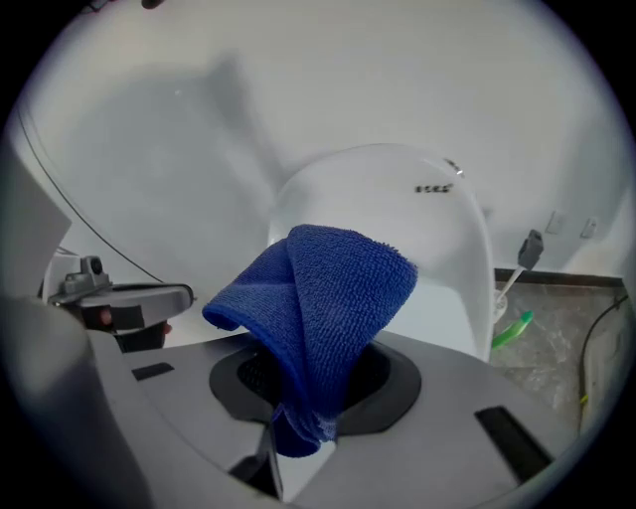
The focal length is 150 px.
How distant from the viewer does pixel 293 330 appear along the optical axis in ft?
0.242

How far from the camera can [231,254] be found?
61.4cm

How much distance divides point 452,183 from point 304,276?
0.715ft

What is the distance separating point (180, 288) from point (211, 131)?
0.676 m

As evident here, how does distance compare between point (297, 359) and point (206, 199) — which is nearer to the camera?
point (297, 359)

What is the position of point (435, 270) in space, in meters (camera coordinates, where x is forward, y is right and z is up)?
(0.213, 0.195, -0.032)

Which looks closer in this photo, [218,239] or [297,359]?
[297,359]

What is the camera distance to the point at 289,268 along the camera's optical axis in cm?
10.2

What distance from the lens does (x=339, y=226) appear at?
0.906ft

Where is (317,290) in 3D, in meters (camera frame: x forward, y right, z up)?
(0.080, -0.001, -0.021)

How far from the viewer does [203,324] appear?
1.657ft

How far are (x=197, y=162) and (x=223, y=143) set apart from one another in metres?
0.131

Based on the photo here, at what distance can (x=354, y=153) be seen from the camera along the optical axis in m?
0.208

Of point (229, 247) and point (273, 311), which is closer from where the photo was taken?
point (273, 311)

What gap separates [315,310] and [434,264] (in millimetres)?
239

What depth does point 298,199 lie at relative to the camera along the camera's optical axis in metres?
0.279

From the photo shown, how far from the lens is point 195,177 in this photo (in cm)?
46.7

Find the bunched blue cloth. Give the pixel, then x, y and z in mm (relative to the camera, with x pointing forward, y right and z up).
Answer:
(324,298), at (76, 3, -25)
